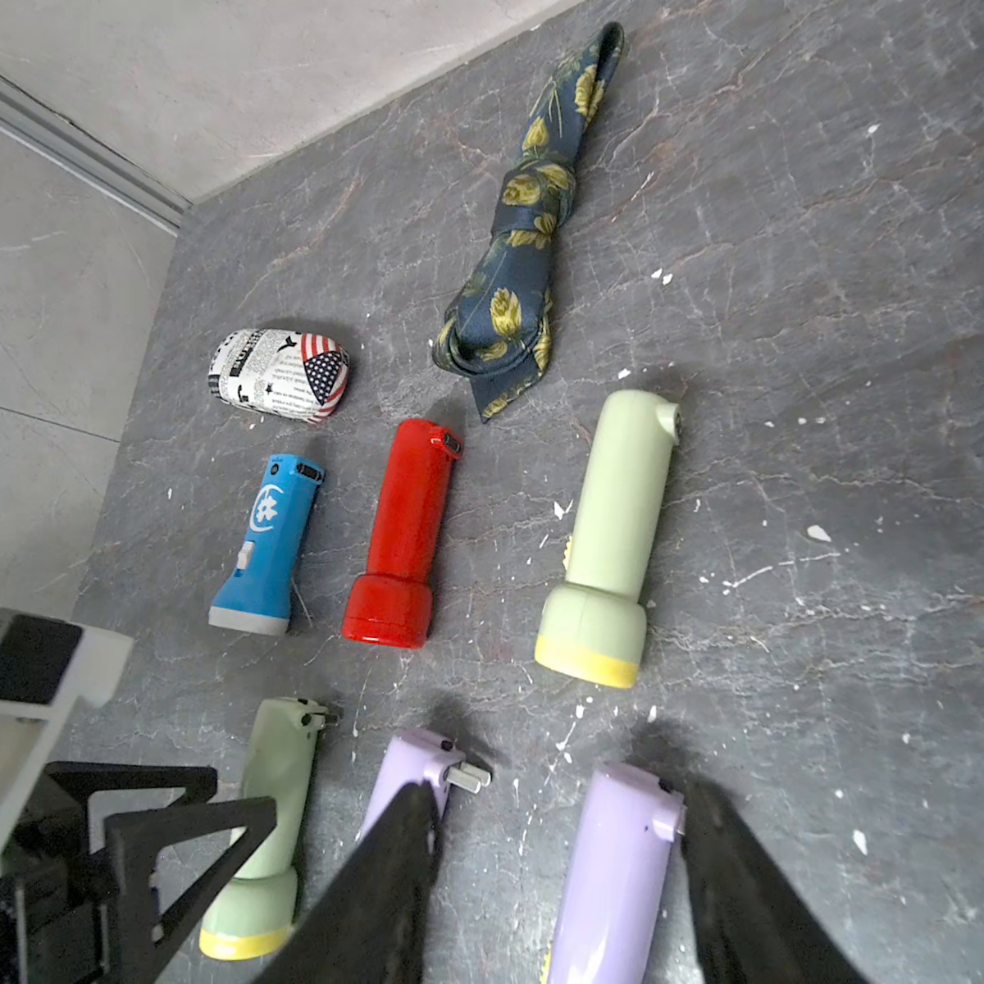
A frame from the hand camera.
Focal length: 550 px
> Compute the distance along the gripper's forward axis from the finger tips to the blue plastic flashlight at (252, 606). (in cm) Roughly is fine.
approx. 22 cm
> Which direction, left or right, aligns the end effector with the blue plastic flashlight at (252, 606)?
left
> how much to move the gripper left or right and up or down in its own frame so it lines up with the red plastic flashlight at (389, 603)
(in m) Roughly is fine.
0.09 m left; 0.09 m down
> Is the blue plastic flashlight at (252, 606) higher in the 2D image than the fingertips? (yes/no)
yes
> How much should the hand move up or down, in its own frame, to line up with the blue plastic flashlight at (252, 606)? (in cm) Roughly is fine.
13 cm down
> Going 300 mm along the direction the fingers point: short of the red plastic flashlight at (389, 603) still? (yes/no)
no
